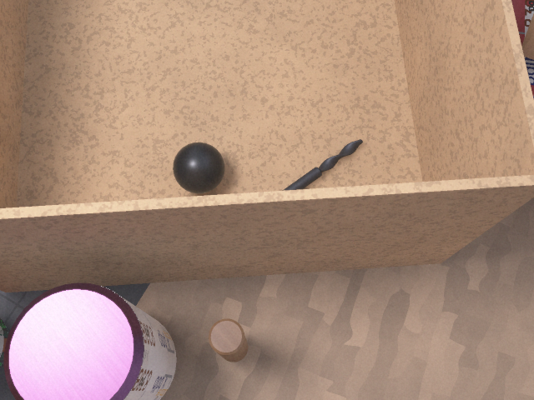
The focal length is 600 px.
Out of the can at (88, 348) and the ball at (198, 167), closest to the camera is the can.
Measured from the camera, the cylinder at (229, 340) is 32 centimetres away.
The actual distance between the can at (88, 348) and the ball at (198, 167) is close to 15 centimetres.
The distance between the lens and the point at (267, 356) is 40 centimetres.
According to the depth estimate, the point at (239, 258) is 36 centimetres from the camera.
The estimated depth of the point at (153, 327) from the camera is 33 centimetres.
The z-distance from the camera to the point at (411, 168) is 44 centimetres.
